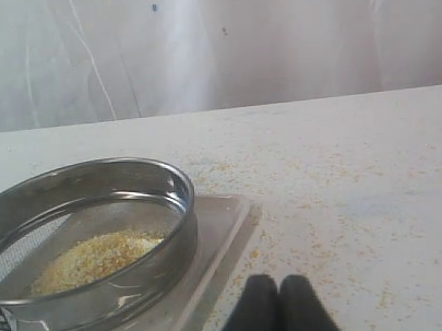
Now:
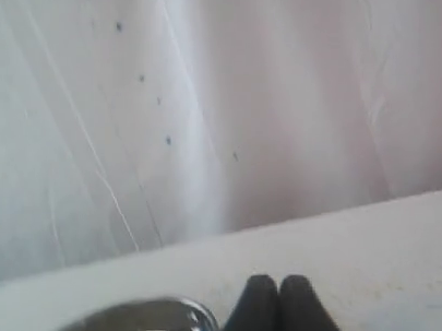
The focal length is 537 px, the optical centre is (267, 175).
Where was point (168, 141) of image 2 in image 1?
[154, 8]
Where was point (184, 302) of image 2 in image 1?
[162, 166]
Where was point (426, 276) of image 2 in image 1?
[407, 165]
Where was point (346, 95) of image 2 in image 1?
out of view
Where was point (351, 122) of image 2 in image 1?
[352, 6]
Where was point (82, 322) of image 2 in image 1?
[54, 174]
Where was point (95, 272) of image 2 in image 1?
[70, 134]
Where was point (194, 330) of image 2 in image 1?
[169, 194]
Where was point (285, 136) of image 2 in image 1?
[280, 12]
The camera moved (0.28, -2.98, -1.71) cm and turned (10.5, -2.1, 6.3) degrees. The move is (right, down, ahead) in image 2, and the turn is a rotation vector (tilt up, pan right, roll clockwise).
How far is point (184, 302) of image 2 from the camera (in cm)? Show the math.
Match in image 1: (162, 166)
Lens distortion: small
Corrected for the turn = (162, 166) rotated by (-10.5, 2.1, -6.3) degrees = (186, 275)
Shift in y = 275 - 302 = -27 px
Pixels from centre = 275 - 175 = 100 px
Depth = (focal length * move down - pixels from centre * move ahead) / shift = (537 * (-2.98) - 100 * (-1.71)) / (-27) = (-1600.26 - (-171)) / (-27) = -1429.26 / (-27) = 52.9 cm
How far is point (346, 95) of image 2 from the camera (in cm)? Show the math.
Match in image 1: out of view, so can't triangulate
Depth ≈ 78.3 cm
